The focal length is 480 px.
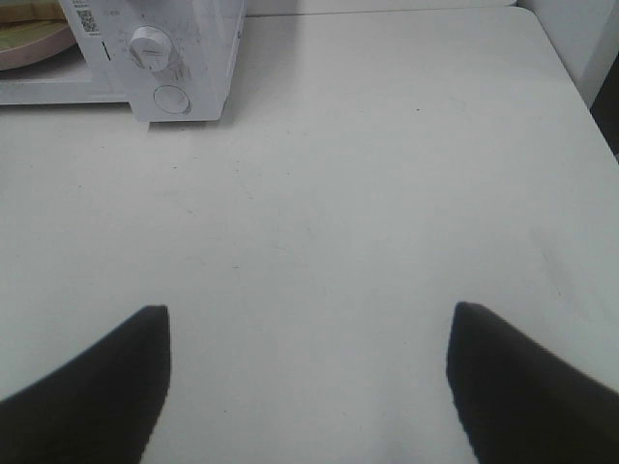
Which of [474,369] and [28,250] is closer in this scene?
[474,369]

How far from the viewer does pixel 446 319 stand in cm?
38.4

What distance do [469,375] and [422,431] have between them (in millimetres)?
253

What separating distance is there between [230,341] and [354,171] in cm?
21.1

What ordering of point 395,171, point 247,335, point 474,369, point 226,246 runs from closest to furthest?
1. point 474,369
2. point 247,335
3. point 226,246
4. point 395,171

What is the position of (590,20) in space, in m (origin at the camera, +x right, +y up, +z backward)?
(0.308, 0.212, -0.535)

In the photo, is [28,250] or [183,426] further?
[28,250]

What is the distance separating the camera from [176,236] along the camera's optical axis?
1.476 feet

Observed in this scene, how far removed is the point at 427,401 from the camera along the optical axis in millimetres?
344

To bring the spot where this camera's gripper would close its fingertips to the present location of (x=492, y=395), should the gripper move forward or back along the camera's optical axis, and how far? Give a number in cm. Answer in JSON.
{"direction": "back", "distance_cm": 2.2}

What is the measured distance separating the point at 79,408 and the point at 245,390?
0.980 feet

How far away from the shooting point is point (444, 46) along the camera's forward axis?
62.6cm

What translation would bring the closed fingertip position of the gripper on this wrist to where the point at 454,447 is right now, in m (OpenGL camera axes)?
(0.096, -0.124, -0.205)

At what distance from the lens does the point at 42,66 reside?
55.2cm

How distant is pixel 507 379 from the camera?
0.302 ft

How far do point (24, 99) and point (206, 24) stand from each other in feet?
0.763

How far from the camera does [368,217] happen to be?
17.83 inches

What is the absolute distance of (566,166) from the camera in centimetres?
48.4

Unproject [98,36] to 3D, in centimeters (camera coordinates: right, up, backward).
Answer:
(-19.4, 16.3, -44.9)

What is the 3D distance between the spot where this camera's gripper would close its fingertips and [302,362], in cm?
25.9

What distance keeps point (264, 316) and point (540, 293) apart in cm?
22.4

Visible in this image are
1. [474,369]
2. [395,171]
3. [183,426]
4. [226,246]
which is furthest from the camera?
[395,171]

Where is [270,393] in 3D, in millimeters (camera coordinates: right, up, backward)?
(-28, -131, -353)

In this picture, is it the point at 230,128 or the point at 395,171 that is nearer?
the point at 395,171

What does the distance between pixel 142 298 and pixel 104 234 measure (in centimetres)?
8.7

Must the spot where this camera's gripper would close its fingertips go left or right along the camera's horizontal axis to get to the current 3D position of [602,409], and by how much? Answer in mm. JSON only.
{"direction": "right", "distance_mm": 44}

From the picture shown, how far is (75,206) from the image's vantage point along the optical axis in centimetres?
48.0
